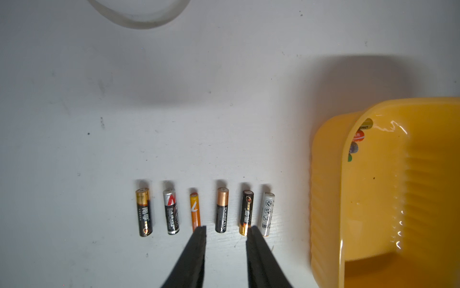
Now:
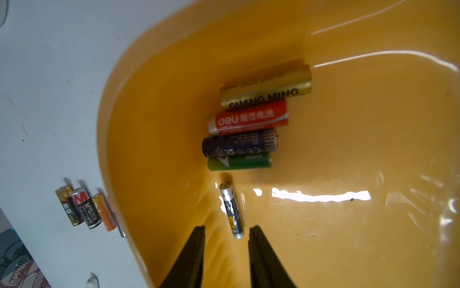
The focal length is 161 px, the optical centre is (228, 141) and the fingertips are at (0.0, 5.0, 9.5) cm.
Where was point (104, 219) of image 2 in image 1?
[197, 221]
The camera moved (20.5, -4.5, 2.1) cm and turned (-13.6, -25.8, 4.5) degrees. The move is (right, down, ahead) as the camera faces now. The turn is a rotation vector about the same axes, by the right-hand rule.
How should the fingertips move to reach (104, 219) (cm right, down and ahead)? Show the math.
Same point in image 1: (197, 221)
Lens distortion: small
Without the rotation = (197, 221) rotated by (13.6, 25.8, -4.5) degrees = (275, 178)
Parallax in x = 275 - 104 = 171 px
Pixels from centre = 275 - 228 = 47 px
Depth = (focal length × move right - pixels from centre × move ahead) / parallax = (161 × 20.5 - 47 × 2.1) / 171 = (3300.5 - 98.7) / 171 = 3201.8 / 171 = 18.7 cm
Right of the camera ≈ -14.4 cm
Down from the camera ≈ 8.5 cm
Offset = (right, down, depth) - fingertips = (-14.4, 8.5, 18.7) - (0.0, 5.0, 9.5) = (-14.4, 3.5, 9.2) cm
Would closing now pinch that exact spot? no
